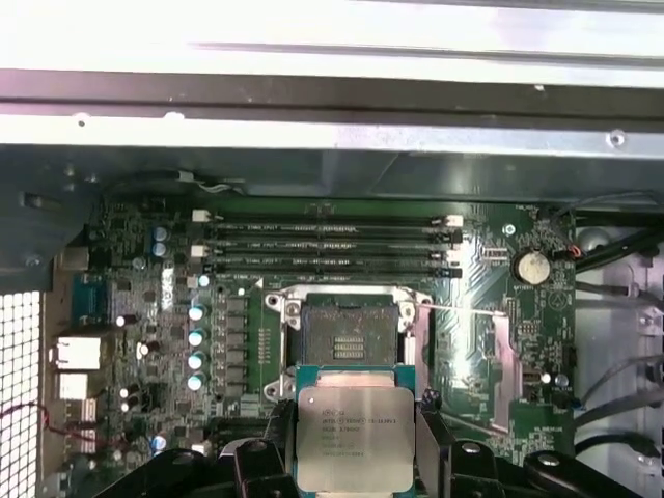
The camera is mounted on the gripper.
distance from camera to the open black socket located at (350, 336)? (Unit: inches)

9.9 inches

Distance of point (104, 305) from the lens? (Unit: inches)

9.8 inches

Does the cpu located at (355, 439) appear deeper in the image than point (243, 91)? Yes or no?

yes

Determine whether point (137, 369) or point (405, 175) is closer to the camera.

point (405, 175)

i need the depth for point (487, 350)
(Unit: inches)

10.1 inches

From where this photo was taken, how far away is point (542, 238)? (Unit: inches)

10.2 inches

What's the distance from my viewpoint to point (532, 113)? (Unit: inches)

4.1 inches

